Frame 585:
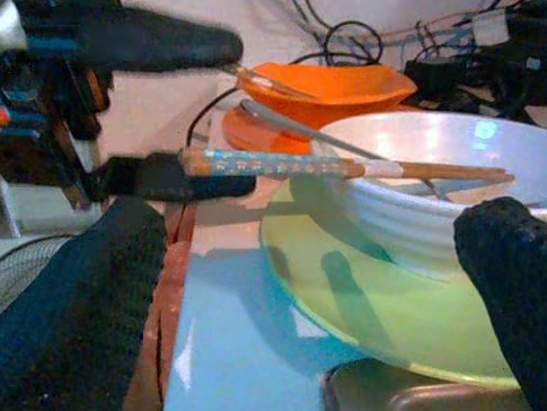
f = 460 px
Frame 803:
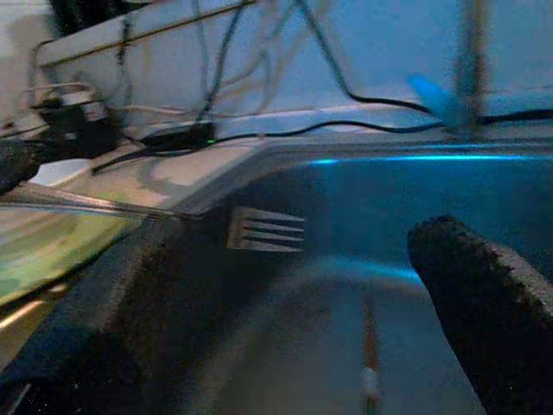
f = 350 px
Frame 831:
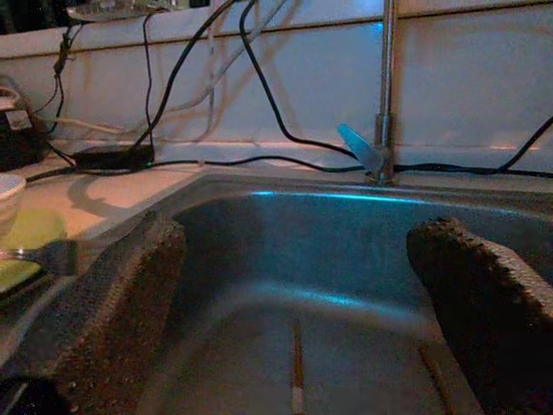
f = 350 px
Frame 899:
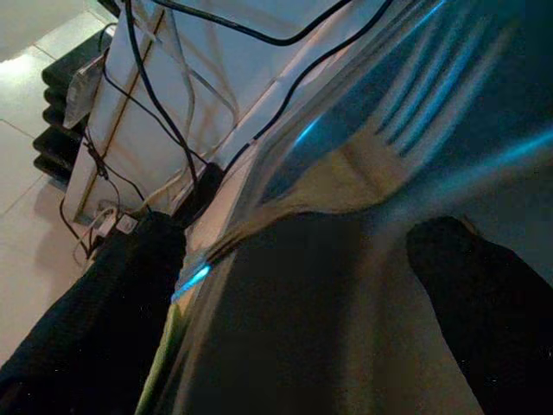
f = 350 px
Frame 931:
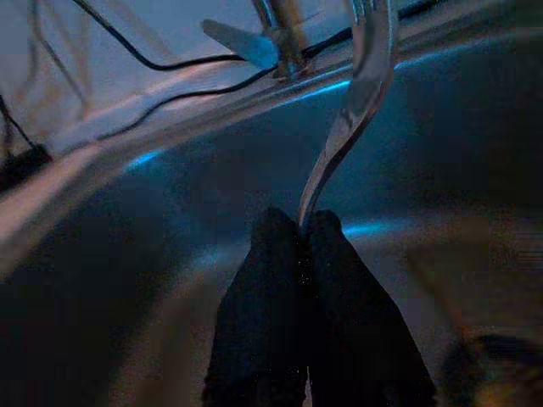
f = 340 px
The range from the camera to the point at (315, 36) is 13.8 in.
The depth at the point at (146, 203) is 14.8 in.
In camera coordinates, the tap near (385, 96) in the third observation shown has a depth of 16.5 in.
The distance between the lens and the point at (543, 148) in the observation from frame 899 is 11.8 in.
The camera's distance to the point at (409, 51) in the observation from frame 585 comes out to 29.3 in.
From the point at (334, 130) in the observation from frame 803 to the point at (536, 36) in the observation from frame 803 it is 9.8 in.
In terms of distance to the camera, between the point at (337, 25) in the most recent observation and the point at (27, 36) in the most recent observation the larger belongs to the point at (27, 36) in the most recent observation.
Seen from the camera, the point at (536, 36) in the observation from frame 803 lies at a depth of 14.1 in.
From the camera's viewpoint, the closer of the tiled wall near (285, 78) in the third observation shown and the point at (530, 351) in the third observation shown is the point at (530, 351) in the third observation shown.
